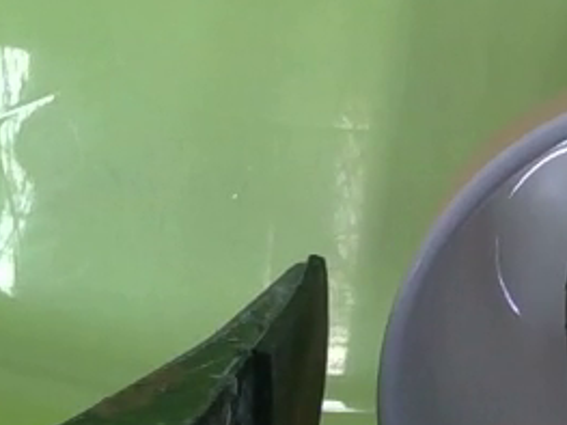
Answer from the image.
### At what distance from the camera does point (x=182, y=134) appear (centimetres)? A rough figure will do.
approximately 23 cm

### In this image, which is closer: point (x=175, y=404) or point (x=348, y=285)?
point (x=175, y=404)

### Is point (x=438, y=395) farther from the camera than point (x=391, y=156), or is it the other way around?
point (x=391, y=156)

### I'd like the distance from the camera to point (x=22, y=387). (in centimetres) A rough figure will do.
approximately 25 cm

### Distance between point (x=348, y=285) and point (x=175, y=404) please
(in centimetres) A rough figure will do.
approximately 14 cm

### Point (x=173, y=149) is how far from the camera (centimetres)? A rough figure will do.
approximately 23 cm

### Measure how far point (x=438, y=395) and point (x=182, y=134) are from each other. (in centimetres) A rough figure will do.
approximately 12 cm

